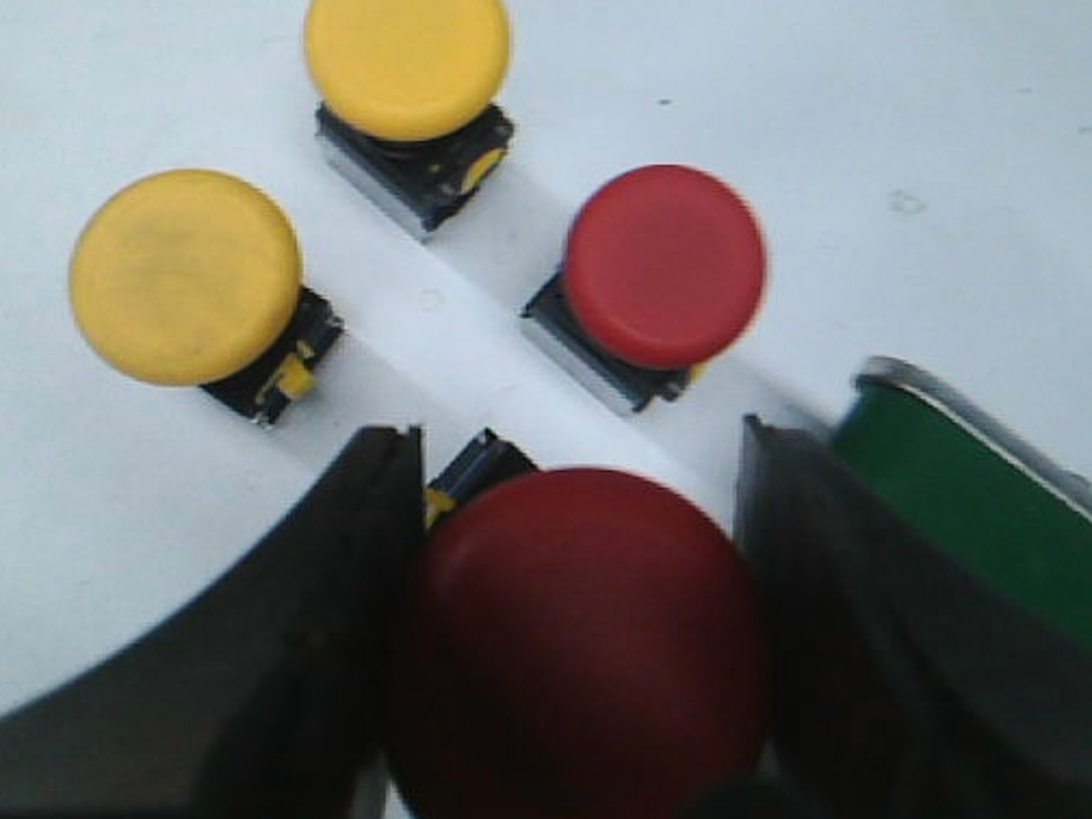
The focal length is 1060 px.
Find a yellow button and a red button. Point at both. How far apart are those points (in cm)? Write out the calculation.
Yellow button: pixel (408, 37), depth ≈ 19.7 cm
Red button: pixel (668, 250), depth ≈ 19.3 cm
Gap across the image ≈ 6.2 cm
Depth gap = 19.7 - 19.3 = 0.4 cm
Straight-line distance = √(gap across the image² + depth gap²) = √(6.2² + 0.4²) = 6.2 cm
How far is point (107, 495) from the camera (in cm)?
24.3
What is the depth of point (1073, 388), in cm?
27.6
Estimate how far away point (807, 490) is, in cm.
10.6
